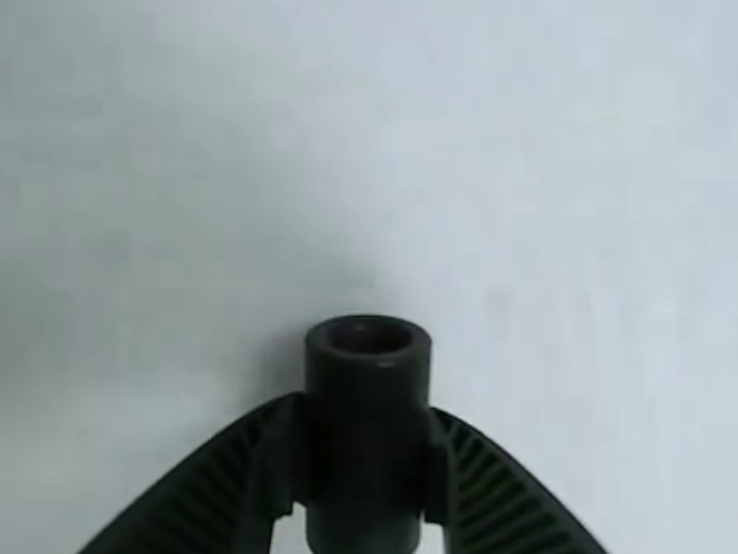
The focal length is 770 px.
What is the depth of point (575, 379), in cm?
12.9
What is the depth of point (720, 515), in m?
0.137
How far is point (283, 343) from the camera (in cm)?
12.7
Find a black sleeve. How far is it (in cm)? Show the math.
Pixel: (367, 367)
Opposite edges: (308, 442), (436, 443)
Size in pixels = √((436 - 308)² + (443 - 442)²) = 128 px
Actual size ≈ 2.0 cm
Distance from the camera = focal length · actual size / size in pixels = 770 · 2.0 / 128 = 12.0 cm
